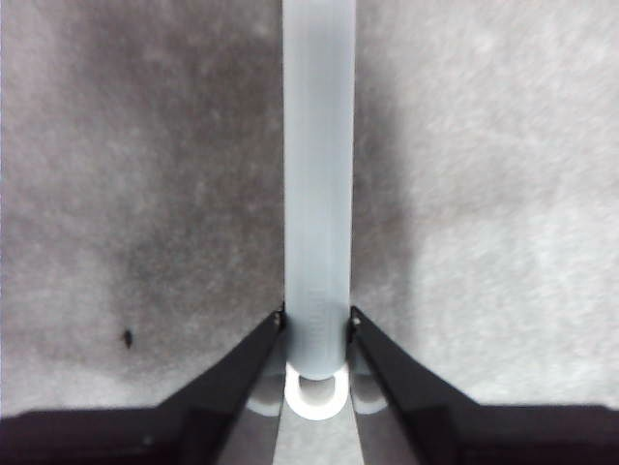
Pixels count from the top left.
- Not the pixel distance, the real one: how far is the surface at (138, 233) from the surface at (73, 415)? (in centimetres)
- approx. 8.2 centimetres
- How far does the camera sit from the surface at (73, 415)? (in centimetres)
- approx. 5.6 centimetres
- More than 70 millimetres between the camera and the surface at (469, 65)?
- yep
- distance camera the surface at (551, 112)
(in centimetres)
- approx. 16.9 centimetres
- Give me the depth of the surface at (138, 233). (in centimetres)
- approx. 13.2 centimetres
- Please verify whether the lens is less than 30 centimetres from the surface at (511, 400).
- yep
